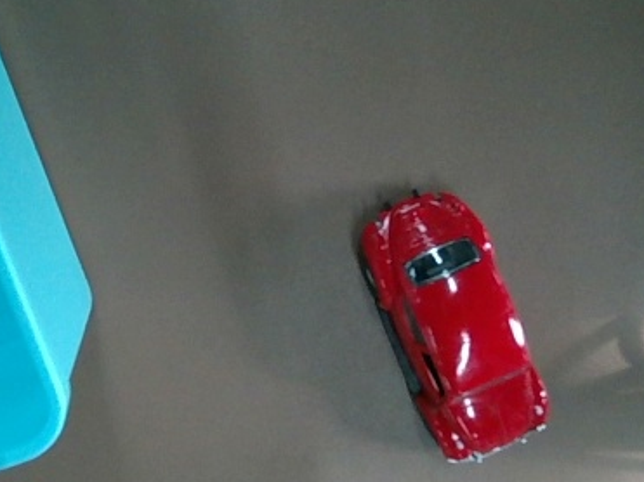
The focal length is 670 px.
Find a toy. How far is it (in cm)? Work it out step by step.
Position in the image: (429, 264)
Edge pixels: (404, 200), (501, 447)
Span in the image = √((501 − 404)² + (447 − 200)²) = 265 px
Actual span ≈ 9.9 cm
Depth = focal length × actual span / span in the image = 670 × 9.9 / 265 = 25.0 cm
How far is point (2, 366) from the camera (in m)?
0.25
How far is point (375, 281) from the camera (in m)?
0.25
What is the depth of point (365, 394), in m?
0.28
